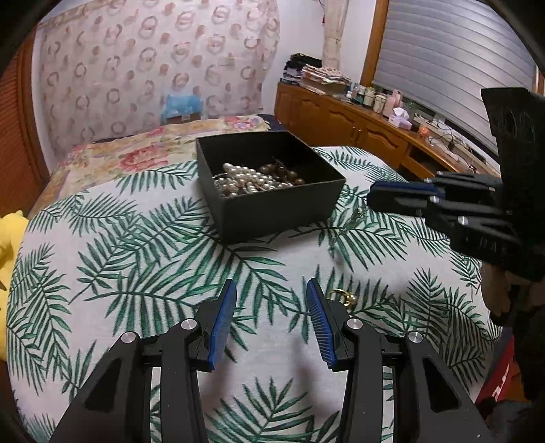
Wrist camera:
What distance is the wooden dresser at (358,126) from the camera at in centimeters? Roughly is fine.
~124 cm
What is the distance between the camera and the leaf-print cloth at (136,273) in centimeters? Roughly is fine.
~16 cm
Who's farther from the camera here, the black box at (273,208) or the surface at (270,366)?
the black box at (273,208)
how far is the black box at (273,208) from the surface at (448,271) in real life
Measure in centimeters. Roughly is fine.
~26 cm
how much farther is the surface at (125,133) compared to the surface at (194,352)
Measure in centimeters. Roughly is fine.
~136 cm
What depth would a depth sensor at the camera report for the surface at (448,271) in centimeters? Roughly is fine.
~21 cm
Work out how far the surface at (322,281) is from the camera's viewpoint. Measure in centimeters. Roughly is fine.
~18 cm
